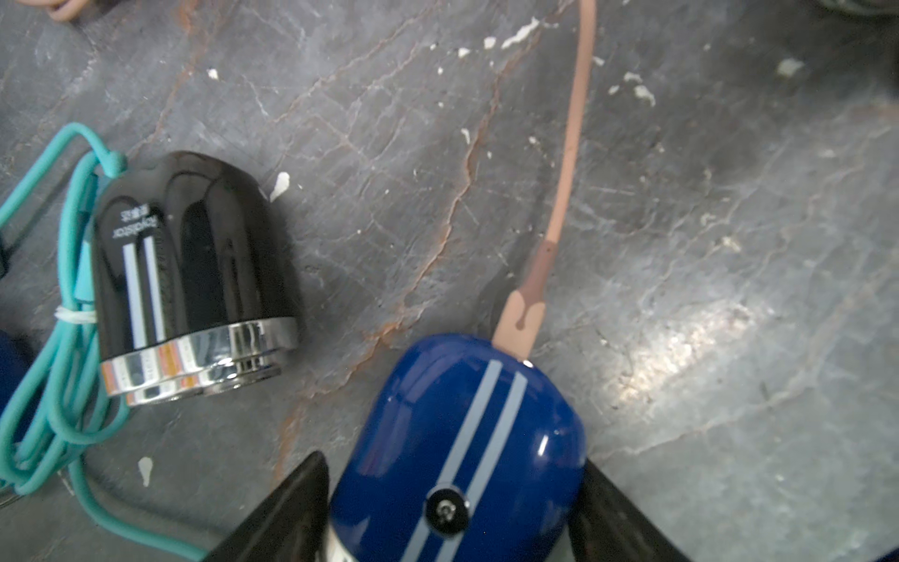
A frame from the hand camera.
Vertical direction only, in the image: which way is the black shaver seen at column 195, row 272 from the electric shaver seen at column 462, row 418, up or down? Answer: up
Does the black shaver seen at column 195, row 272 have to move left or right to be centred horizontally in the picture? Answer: right
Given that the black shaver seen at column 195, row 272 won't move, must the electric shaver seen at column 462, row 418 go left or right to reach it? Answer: left
